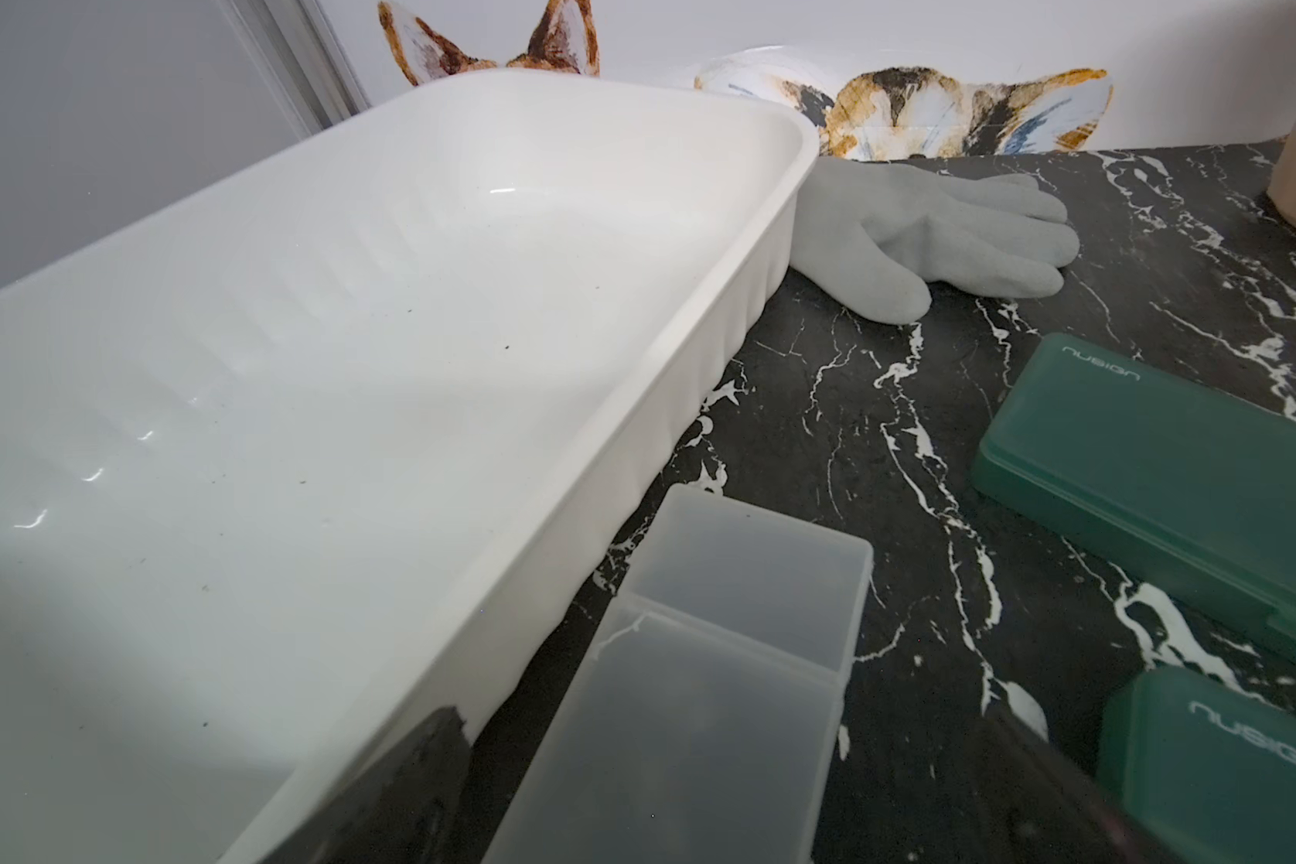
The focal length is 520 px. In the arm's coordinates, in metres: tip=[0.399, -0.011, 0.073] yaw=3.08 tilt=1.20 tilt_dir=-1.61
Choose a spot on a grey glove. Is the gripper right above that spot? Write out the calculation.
Grey glove: pixel (898, 228)
Spot straight below the gripper: (735, 798)
Offset right in the picture: about 0.089 m
Offset up in the picture: about 0.233 m
Picture right, in the arm's axes = (cos(yaw), sin(yaw)) = (cos(3.08), sin(3.08)) = (-0.998, 0.062)
Picture up, in the arm's axes = (-sin(yaw), cos(yaw)) = (-0.062, -0.998)
Move = offset right * picture right + offset up * picture up = 0.089 * (-0.998, 0.062) + 0.233 * (-0.062, -0.998) = (-0.103, -0.227) m
New position = tip + move = (0.399, -0.011) + (-0.103, -0.227) = (0.296, -0.238) m
Length of the move = sqrt((-0.103)^2 + (-0.227)^2) = 0.249 m
Lined up (within 0.02 m)? 0.249 >= 0.02, so no
